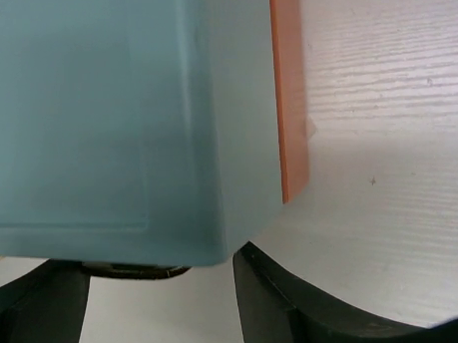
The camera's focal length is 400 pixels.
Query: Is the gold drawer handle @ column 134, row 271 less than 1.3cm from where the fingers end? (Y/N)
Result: N
